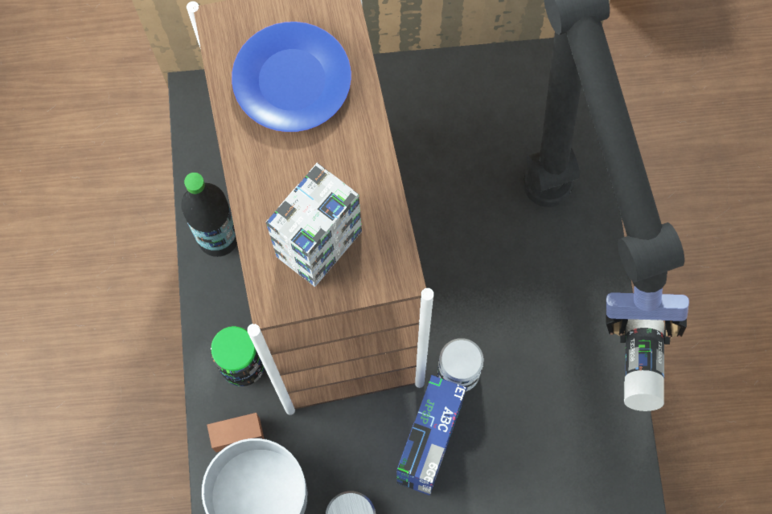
1. I'd like the distance from the camera to the box seen at (315, 224).
~1.62 m
2. How far back from the lens is the plate seen at (291, 76)?
~1.83 m
3. Tell me how far into the scene the bottle seen at (644, 365) sits, measured from the camera.
~2.07 m
4. What's the depth to the spot at (388, 76)?
~2.51 m
5. Tell which is farther away: the spot at (234, 422) or the spot at (84, 358).
The spot at (84, 358)
